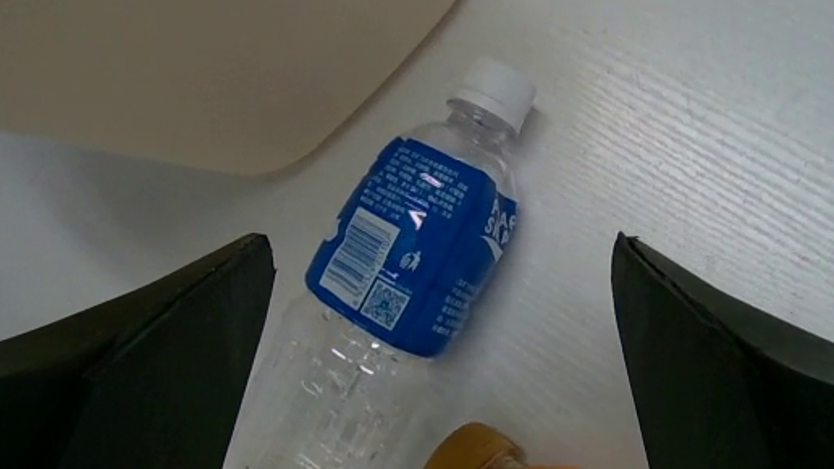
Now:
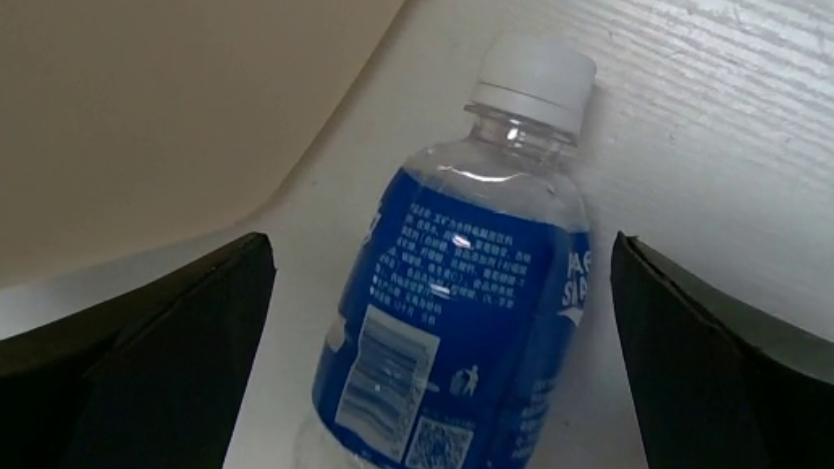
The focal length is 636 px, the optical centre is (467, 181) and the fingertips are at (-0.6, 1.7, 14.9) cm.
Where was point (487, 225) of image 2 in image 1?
[443, 162]
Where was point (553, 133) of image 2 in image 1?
[501, 124]
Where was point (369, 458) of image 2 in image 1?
[337, 308]
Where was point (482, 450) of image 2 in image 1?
[413, 314]
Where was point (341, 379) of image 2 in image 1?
[329, 257]
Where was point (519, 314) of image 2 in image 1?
[454, 224]
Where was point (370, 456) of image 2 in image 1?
[338, 307]
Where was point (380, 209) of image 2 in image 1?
[378, 156]
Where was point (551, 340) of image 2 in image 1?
[474, 254]
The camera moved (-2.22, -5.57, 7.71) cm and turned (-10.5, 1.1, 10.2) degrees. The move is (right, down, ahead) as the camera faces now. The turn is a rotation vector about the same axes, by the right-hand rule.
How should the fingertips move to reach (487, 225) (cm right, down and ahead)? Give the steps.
In image 1: (443, 162)
Lens distortion: small
With the camera's turn undone = (443, 162) rotated by (10.5, -1.1, -10.2) degrees = (417, 50)
Disparity in y = 50 - 225 = -175 px
Pixels from centre = 50 - 181 = -131 px
Depth = (focal length × move down - pixels from centre × move ahead) / disparity = (636 × (-5.57) - (-131) × 7.71) / (-175) = (-3542.52 - (-1010.01)) / (-175) = -2532.51 / (-175) = 14.5 cm
Right of the camera = (x - centre x) × depth / focal length = (487 - 467) × 14.5 / 636 = 0.5 cm
Down from the camera = (y - centre y) × depth / focal length = (225 - 181) × 14.5 / 636 = 1.0 cm
Offset = (right, down, depth) - fingertips = (0.5, 1.0, 14.5) - (-0.6, 1.7, 14.9) = (1.1, -0.7, -0.4) cm
Between the fingers? yes
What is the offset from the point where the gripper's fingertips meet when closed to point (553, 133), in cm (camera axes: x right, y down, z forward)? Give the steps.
In image 1: (501, 124)
Lens distortion: small
With the camera's turn undone = (501, 124) rotated by (10.5, -1.1, -10.2) degrees = (468, 0)
Disparity in y = 0 - 133 = -133 px
Pixels from centre = 0 - 181 = -181 px
Depth = (focal length × move down - pixels from centre × move ahead) / disparity = (636 × (-5.57) - (-181) × 7.71) / (-133) = (-3542.52 - (-1395.51)) / (-133) = -2147.01 / (-133) = 16.1 cm
Right of the camera = (x - centre x) × depth / focal length = (553 - 467) × 16.1 / 636 = 2.2 cm
Down from the camera = (y - centre y) × depth / focal length = (133 - 181) × 16.1 / 636 = -1.2 cm
Offset = (right, down, depth) - fingertips = (2.2, -1.2, 16.1) - (-0.6, 1.7, 14.9) = (2.8, -2.9, 1.2) cm
Between the fingers? no
